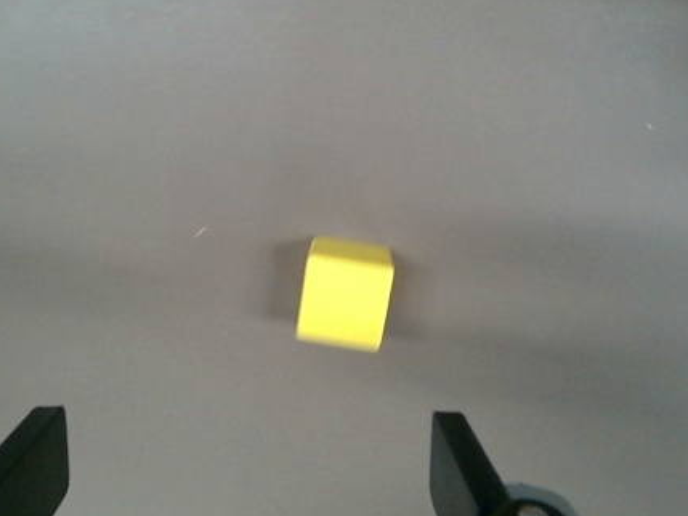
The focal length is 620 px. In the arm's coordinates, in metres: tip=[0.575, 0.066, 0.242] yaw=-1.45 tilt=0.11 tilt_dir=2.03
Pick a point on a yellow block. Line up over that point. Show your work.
Yellow block: at (347, 282)
Spot straight below the gripper: (312, 244)
Error right in the picture ≈ 0.021 m
Error up in the picture ≈ -0.018 m
Picture right, in the arm's axes = (cos(yaw), sin(yaw)) = (cos(-1.45), sin(-1.45)) = (0.121, -0.993)
Picture up, in the arm's axes = (-sin(yaw), cos(yaw)) = (0.993, 0.121)
Move = error right · picture right + error up · picture up = 0.021 · (0.121, -0.993) + (-0.018) · (0.993, 0.121) = (-0.015, -0.023) m
Target = tip + move = (0.575, 0.066) + (-0.015, -0.023) = (0.560, 0.043) m
Distance to move = √((-0.015)² + (-0.023)²) = 0.027 m
Already lined up (within 0.02 m)? 0.027 ≥ 0.02, so no
